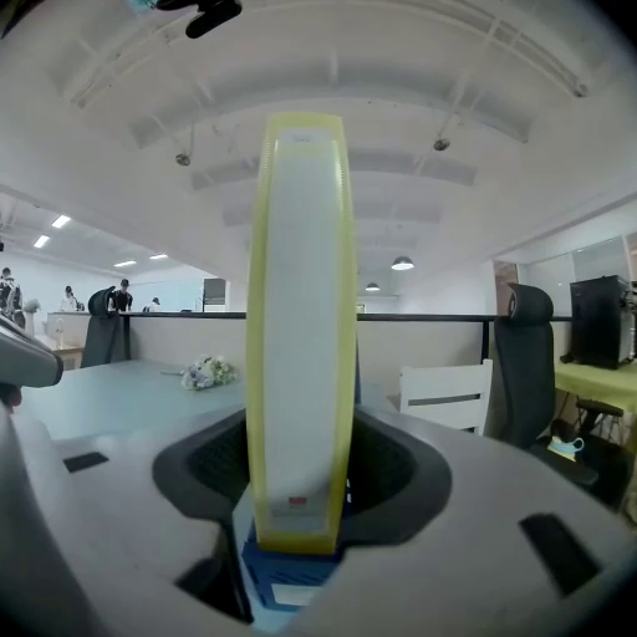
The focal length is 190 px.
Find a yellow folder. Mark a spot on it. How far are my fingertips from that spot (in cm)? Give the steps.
Where the fingertips would meet: at (289, 402), depth ≈ 10.7 cm
Yellow folder: at (300, 311), depth ≈ 7.9 cm
Ahead = object depth - fingertip depth = 7.9 - 10.7 = -2.8 cm
Right of the fingertips ≈ 0.7 cm
Down from the fingertips ≈ -5.4 cm
Distance = sqrt(ahead^2 + right^2 + down^2) = sqrt((-2.8)^2 + 0.7^2 + (-5.4)^2) = 6.1 cm
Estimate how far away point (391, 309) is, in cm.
606.9
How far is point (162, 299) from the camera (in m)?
4.805
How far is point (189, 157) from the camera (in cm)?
174.2
